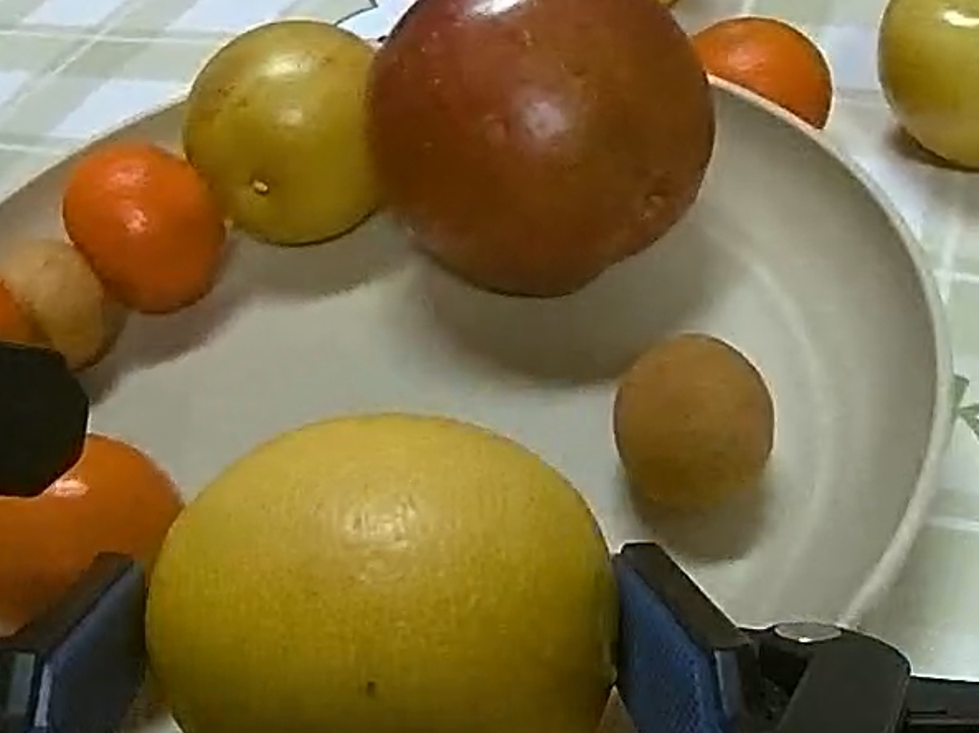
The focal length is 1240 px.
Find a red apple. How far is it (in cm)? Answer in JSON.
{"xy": [543, 124], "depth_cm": 20.9}
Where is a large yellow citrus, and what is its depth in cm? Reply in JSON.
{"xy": [382, 628], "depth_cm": 11.8}
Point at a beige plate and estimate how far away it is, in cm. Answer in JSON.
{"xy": [865, 278], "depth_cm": 20.5}
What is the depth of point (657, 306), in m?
0.231
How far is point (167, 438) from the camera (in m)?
0.232
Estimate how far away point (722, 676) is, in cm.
10.0
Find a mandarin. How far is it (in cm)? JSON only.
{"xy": [766, 66], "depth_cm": 25.4}
